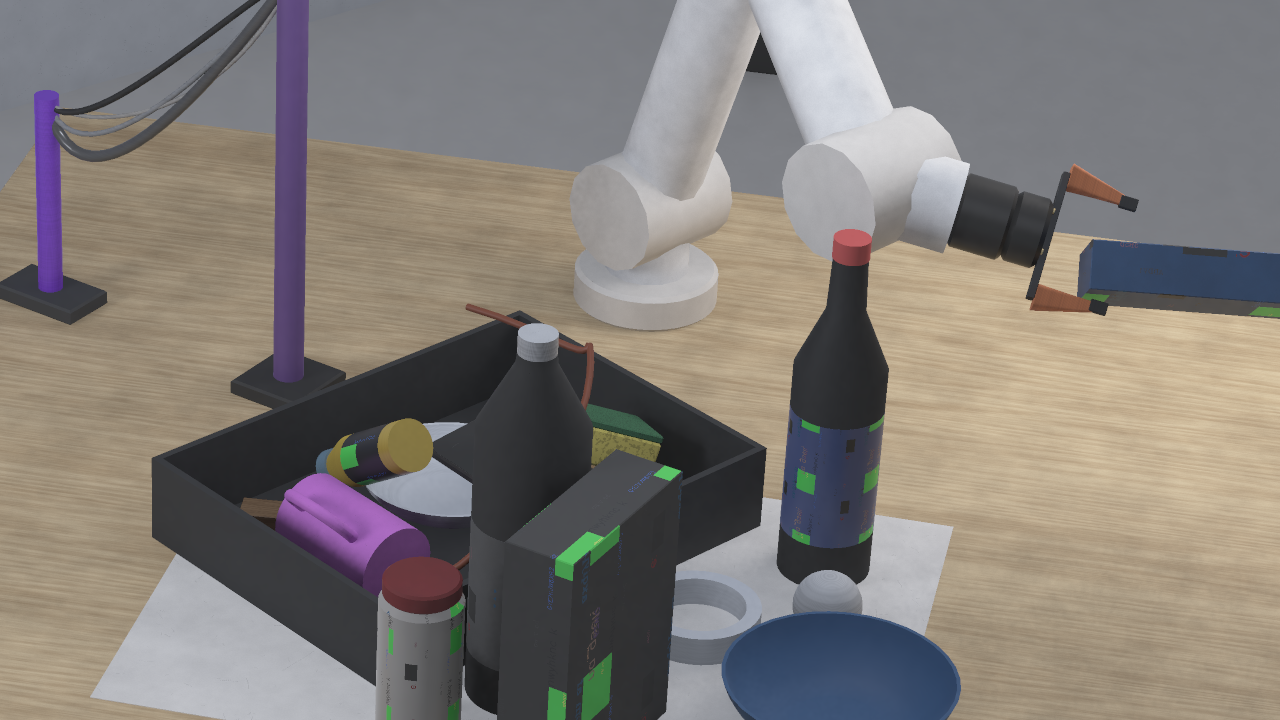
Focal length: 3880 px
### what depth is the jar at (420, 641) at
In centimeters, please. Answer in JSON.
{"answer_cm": 283}

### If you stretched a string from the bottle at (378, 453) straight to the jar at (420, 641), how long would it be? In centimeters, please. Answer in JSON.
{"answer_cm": 31}

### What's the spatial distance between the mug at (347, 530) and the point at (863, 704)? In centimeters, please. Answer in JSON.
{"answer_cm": 42}

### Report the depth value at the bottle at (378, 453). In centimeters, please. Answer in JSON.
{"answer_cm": 310}

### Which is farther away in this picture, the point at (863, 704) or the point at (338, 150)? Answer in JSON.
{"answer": "point at (338, 150)"}

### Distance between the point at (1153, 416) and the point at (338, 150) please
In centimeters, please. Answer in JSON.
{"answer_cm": 87}

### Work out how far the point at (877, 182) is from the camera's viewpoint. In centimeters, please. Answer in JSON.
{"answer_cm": 307}

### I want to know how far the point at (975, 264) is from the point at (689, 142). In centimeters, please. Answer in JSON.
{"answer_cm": 38}

